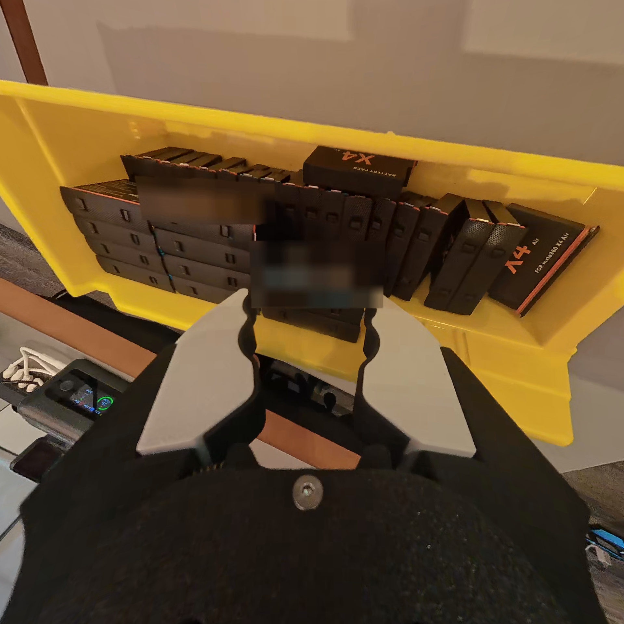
Question: ok so the spot at (435, 260) and the spot at (349, 370), which one is further away from the camera in this shot
Answer: The spot at (435, 260).

Question: Length of the straight line joining the spot at (172, 150) and the spot at (349, 370)? Report lengths in mm.
Answer: About 188 millimeters.

Question: Camera distance of the spot at (230, 429)? Report lengths in mm.
Answer: About 66 millimeters.

Question: How far into the scene is the spot at (536, 433), counting from the camera? Report lengths in mm.
Answer: About 119 millimeters.

Question: Give me the range from the camera to the spot at (266, 426). Report lengths in mm.
Answer: About 271 millimeters.

